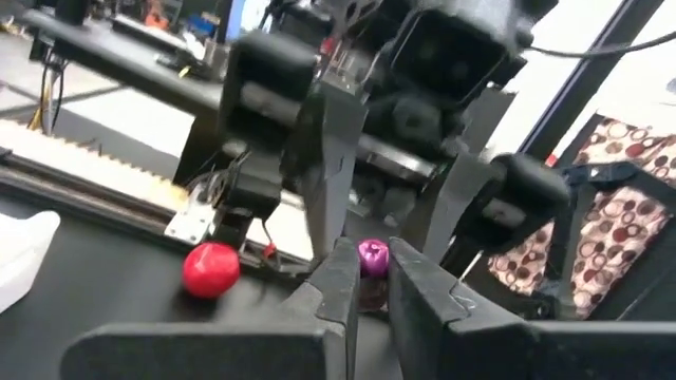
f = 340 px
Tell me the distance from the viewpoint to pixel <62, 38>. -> Approx. 702 mm
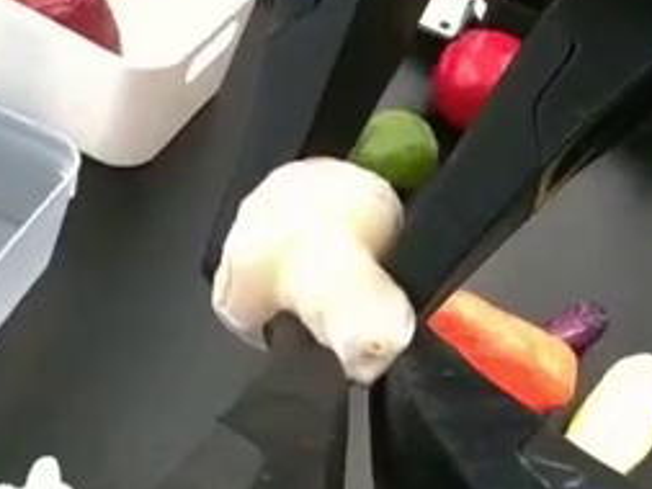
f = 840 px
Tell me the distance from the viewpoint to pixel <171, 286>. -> Approx. 426 mm
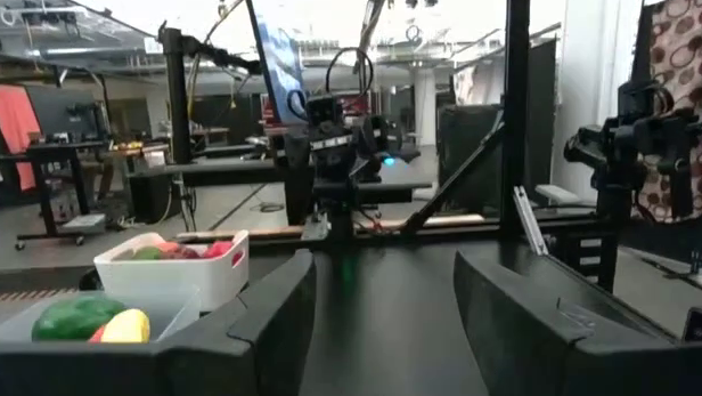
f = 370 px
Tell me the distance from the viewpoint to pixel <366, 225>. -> Approx. 844 mm
